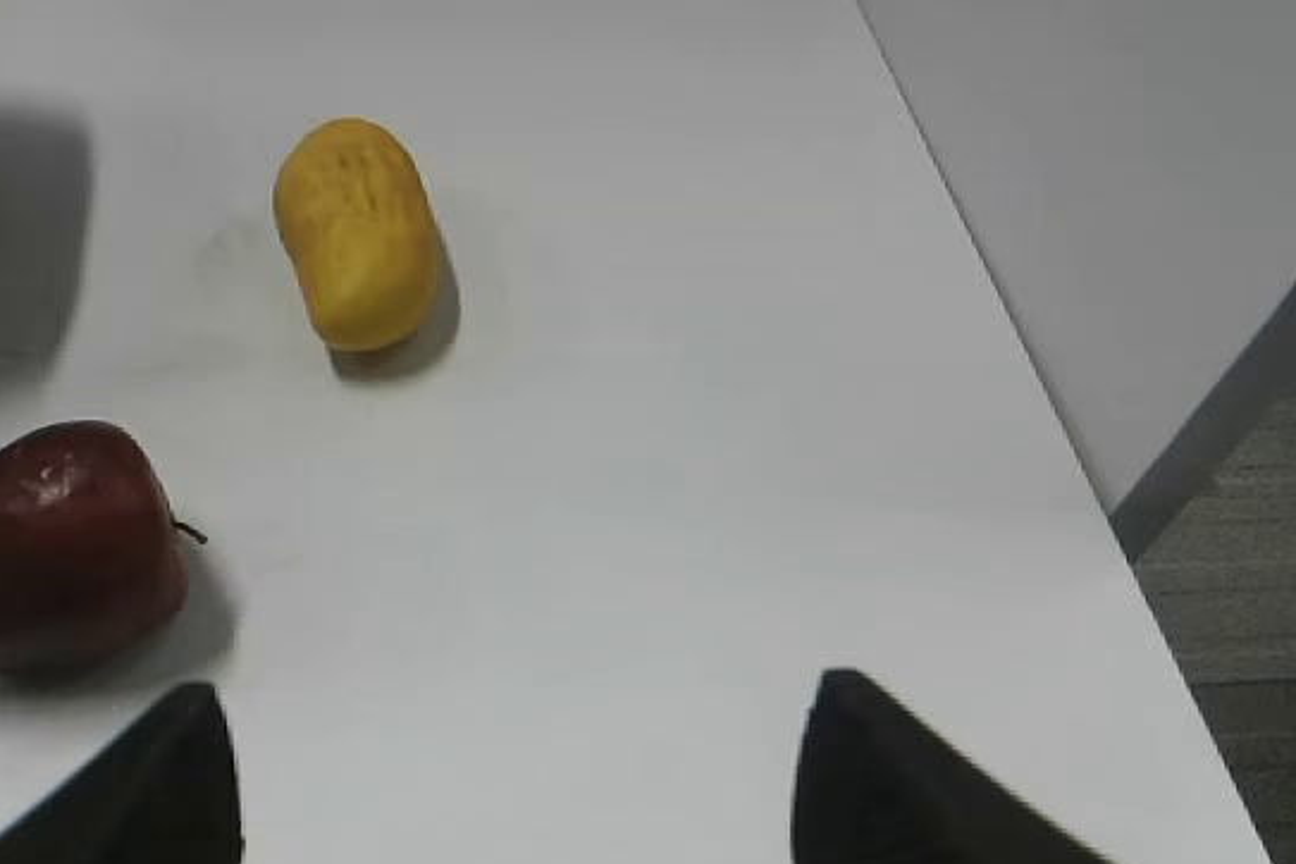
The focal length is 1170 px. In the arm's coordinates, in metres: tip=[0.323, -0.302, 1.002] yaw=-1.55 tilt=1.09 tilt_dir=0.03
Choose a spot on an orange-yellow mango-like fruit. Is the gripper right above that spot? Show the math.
Orange-yellow mango-like fruit: pixel (354, 232)
Going straight down, the gripper lands: below the image
Error right in the image ≈ -0.065 m
Error up in the image ≈ 0.328 m
Image right, in the arm's axes = (cos(yaw), sin(yaw)) = (cos(-1.55), sin(-1.55)) = (0.021, -1.000)
Image up, in the arm's axes = (-sin(yaw), cos(yaw)) = (1.000, 0.021)
Move = error right · image right + error up · image up = -0.065 · (0.021, -1.000) + 0.328 · (1.000, 0.021) = (0.327, 0.072) m
Goal = tip + move = (0.323, -0.302) + (0.327, 0.072) = (0.650, -0.230) m
Distance to move = √(0.327² + 0.072²) = 0.335 m
Lined up (within 0.02 m)? 0.335 ≥ 0.02, so no
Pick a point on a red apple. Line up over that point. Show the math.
Red apple: pixel (39, 550)
Going straight down, the gripper lands: below the image
Error right in the image ≈ -0.145 m
Error up in the image ≈ 0.161 m
Image right, in the arm's axes = (cos(yaw), sin(yaw)) = (cos(-1.55), sin(-1.55)) = (0.021, -1.000)
Image up, in the arm's axes = (-sin(yaw), cos(yaw)) = (1.000, 0.021)
Move = error right · image right + error up · image up = -0.145 · (0.021, -1.000) + 0.161 · (1.000, 0.021) = (0.158, 0.148) m
Goal = tip + move = (0.323, -0.302) + (0.158, 0.148) = (0.481, -0.154) m
Distance to move = √(0.158² + 0.148²) = 0.216 m
Lined up already (within 0.02 m)? 0.216 ≥ 0.02, so no
